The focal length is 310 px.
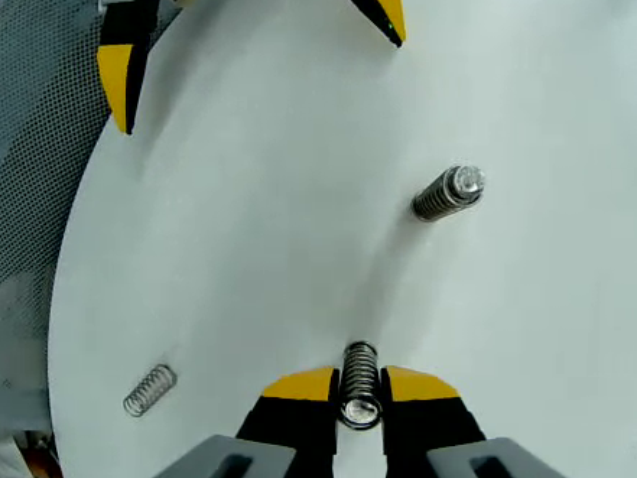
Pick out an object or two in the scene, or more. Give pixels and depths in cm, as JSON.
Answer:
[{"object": "loose spring", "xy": [150, 390], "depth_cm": 14.9}]

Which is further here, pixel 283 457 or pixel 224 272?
pixel 224 272

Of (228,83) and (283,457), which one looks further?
(228,83)

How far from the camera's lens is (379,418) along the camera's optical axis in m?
0.089

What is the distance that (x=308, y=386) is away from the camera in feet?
0.299

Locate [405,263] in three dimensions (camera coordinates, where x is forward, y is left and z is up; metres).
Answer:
(0.147, -0.043, -0.012)

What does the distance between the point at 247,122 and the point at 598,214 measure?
0.227m

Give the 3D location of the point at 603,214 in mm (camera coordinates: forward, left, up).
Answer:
(133, -183, 14)

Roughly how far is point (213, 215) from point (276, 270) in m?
0.046

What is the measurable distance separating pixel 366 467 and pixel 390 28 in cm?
25.1

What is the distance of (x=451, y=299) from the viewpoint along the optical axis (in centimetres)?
14.4

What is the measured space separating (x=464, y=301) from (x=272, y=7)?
0.727 feet

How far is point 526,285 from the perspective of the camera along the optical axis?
0.139 meters

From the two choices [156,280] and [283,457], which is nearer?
[283,457]

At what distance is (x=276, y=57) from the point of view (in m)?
0.161

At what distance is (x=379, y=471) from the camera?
0.468 feet

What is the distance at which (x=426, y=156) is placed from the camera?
0.488 feet

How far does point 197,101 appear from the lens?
16.5cm
